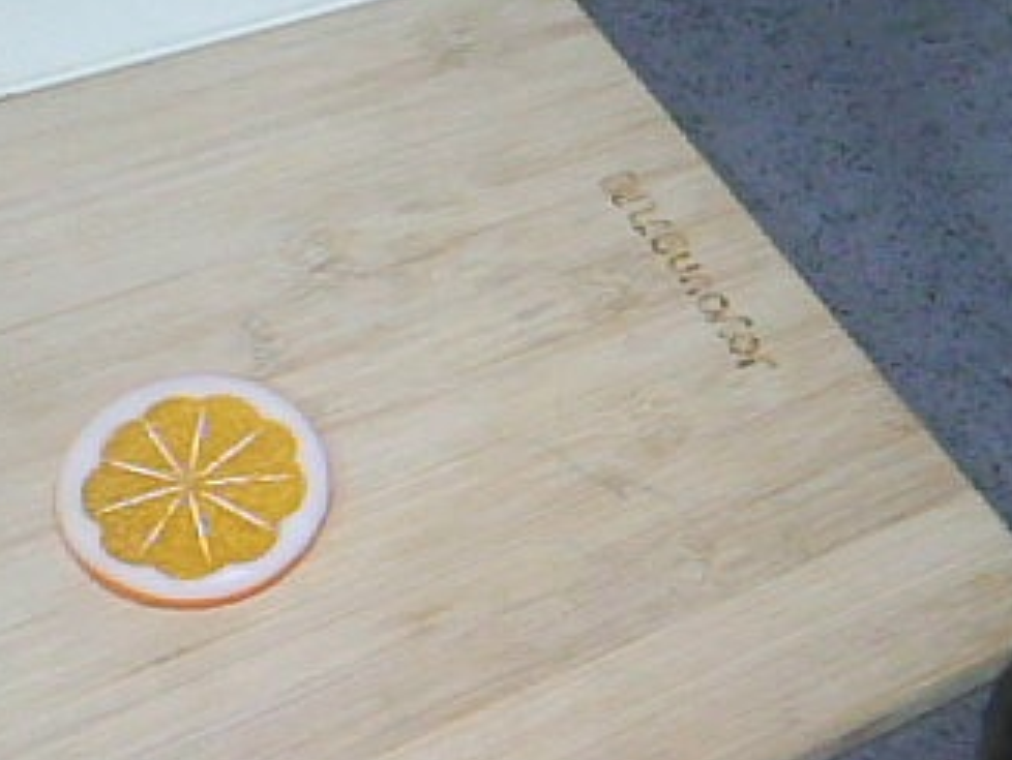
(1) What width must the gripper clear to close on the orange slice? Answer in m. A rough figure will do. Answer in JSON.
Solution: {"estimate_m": 0.06}
